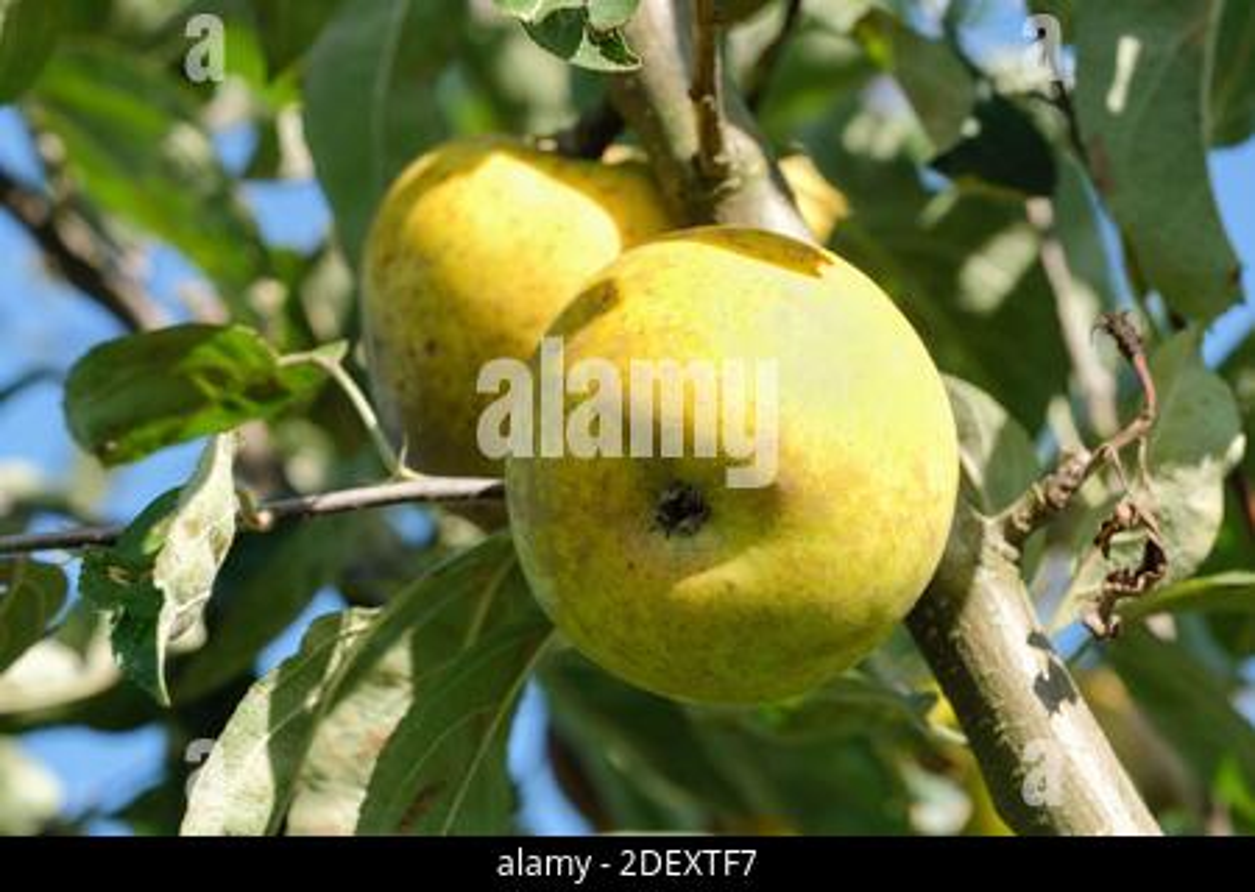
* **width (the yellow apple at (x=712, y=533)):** 73 mm
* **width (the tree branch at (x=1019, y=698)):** 19 mm
